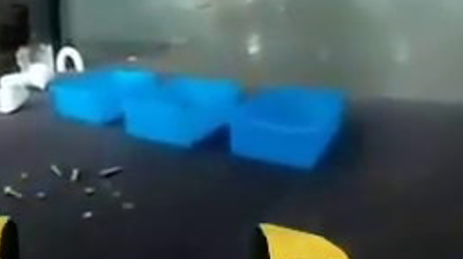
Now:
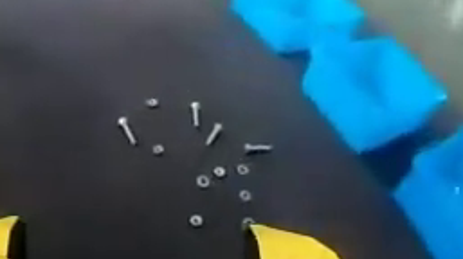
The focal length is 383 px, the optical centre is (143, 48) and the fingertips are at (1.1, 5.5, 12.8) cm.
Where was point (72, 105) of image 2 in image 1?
out of view
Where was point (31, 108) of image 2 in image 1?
out of view
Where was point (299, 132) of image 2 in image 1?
[139, 156]
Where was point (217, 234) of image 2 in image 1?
[114, 223]
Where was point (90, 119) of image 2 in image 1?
out of view
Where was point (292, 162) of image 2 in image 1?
[143, 171]
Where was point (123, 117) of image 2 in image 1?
[7, 186]
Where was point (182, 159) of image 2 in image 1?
[60, 193]
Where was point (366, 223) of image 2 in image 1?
[221, 177]
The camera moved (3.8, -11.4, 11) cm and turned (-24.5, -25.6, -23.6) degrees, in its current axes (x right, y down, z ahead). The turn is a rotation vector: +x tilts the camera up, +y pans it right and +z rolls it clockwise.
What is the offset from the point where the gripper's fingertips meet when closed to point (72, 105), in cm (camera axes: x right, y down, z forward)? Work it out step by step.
Same point in image 1: out of view, so can't triangulate
Depth by eye ≈ 32.4 cm
Right of the camera = (x − centre x) × depth ÷ focal length = (72 − 143) × 32.4 ÷ 383 = -6.0 cm
Down from the camera = (y − centre y) × depth ÷ focal length = (105 − 48) × 32.4 ÷ 383 = 4.8 cm
Offset = (right, down, depth) − fingertips = (-6.0, 4.8, 32.4) − (1.1, 5.5, 12.8) = (-7.1, -0.7, 19.6) cm
Is that point where the fingertips would close? no
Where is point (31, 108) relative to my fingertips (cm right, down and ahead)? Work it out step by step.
Same point in image 1: out of view, so can't triangulate
Depth by eye ≈ 31.1 cm
Right of the camera ≈ -9.5 cm
Down from the camera ≈ 5.2 cm
Offset = (right, down, depth) − fingertips = (-9.5, 5.2, 31.1) − (1.1, 5.5, 12.8) = (-10.6, -0.3, 18.3) cm
Is that point where the fingertips would close? no
